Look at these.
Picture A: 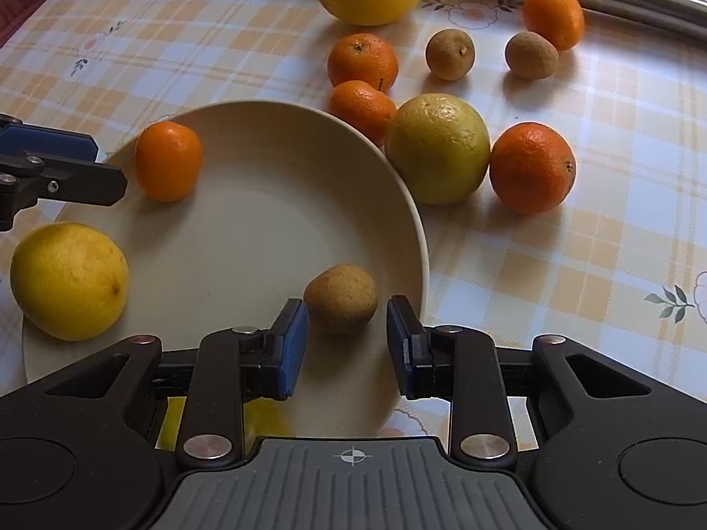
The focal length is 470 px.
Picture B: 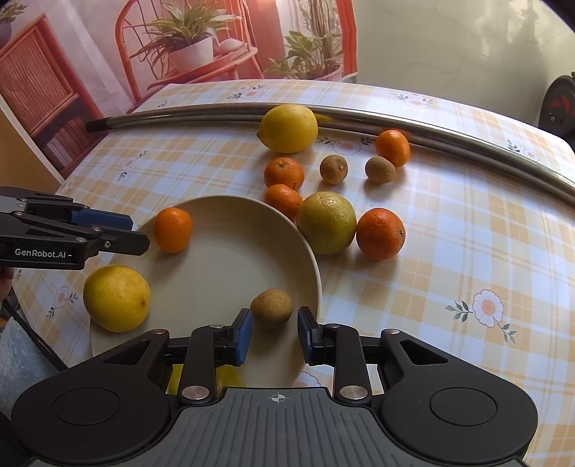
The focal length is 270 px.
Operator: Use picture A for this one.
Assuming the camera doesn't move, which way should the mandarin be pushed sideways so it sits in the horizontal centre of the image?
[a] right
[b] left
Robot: [a]
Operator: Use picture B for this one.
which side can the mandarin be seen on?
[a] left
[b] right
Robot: [a]
